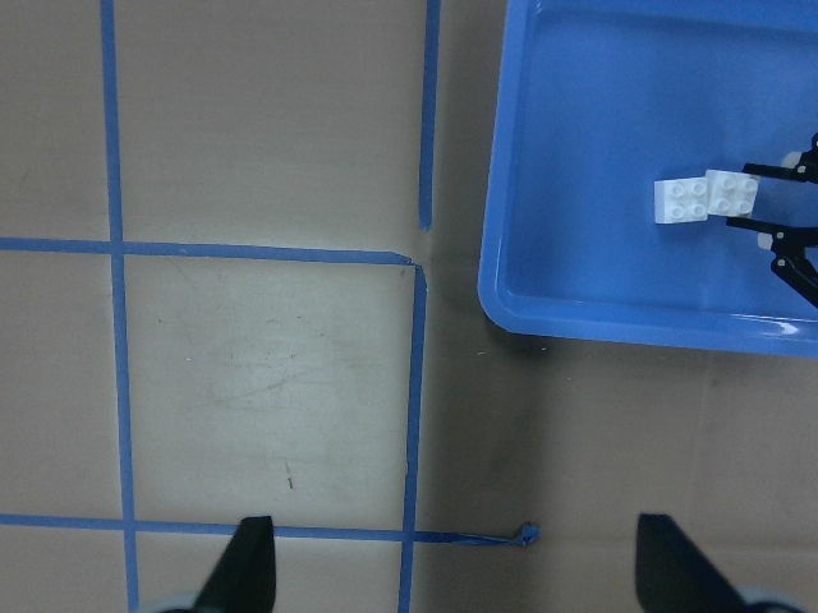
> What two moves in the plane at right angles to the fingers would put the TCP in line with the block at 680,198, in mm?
right: 186; up: 109
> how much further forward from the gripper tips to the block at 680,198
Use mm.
289
